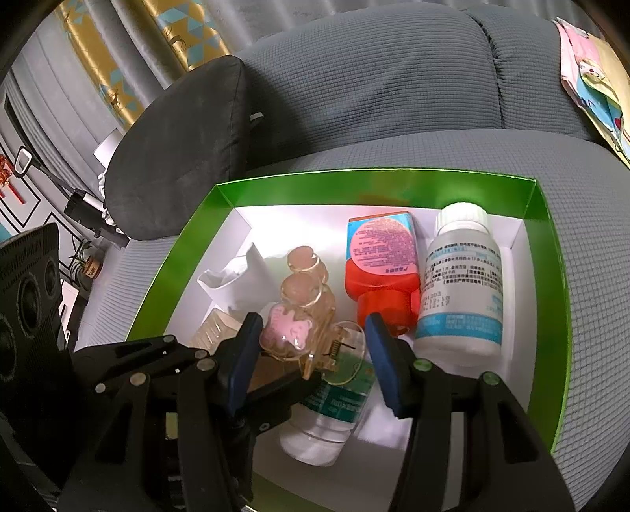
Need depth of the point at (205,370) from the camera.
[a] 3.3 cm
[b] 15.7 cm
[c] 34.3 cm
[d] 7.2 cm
d
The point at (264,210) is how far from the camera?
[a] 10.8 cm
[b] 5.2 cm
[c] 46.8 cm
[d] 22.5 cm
d
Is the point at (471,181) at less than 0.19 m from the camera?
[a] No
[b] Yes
b
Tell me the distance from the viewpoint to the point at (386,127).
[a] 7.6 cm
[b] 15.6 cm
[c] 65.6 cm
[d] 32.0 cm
d
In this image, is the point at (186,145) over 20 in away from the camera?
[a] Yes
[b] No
b
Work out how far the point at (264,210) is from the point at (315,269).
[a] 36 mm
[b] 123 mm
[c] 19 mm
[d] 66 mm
b
